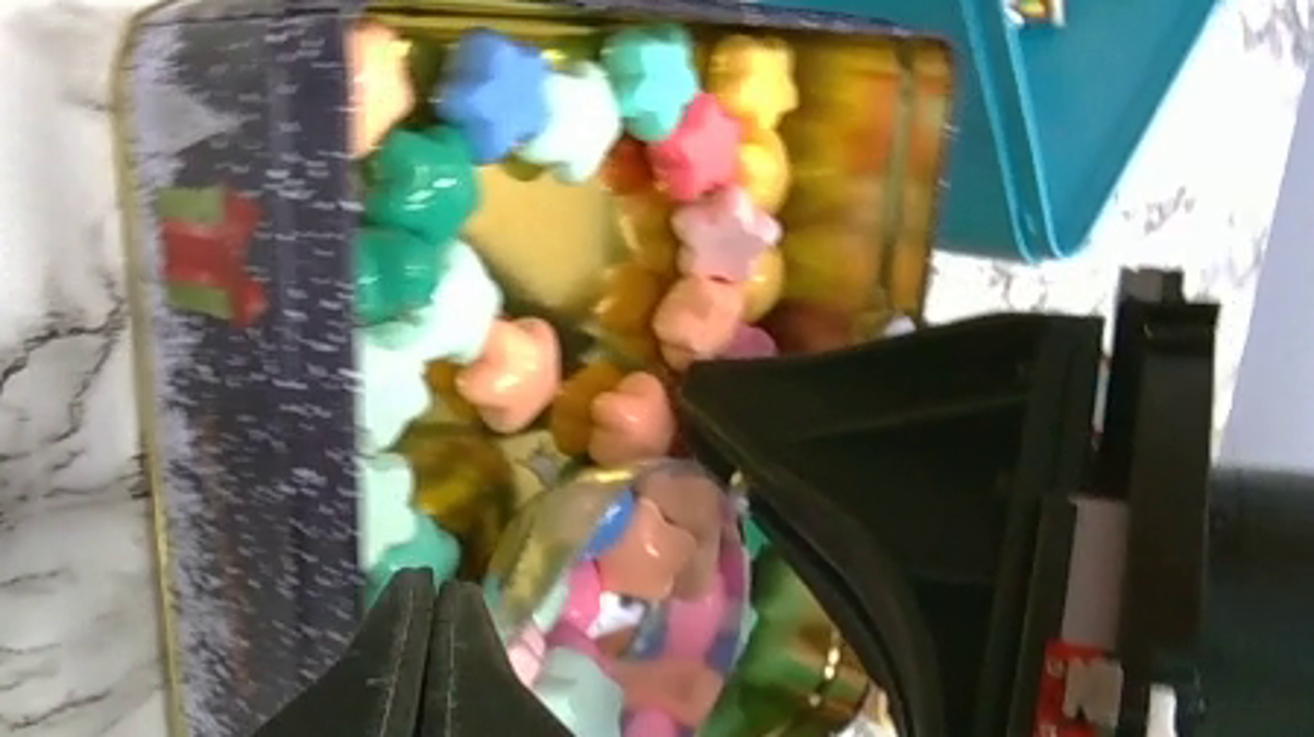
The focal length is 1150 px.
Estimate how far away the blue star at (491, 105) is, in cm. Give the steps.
True span ≈ 2.3 cm
Edge pixels: (491, 30), (491, 162)
Span in pixels = 162 − 30 = 132 px
Distance from the camera = focal length × true span / span in pixels = 1150 × 2.3 / 132 = 20.0 cm
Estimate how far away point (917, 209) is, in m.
0.26
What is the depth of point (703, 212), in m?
0.26
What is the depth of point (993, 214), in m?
0.30
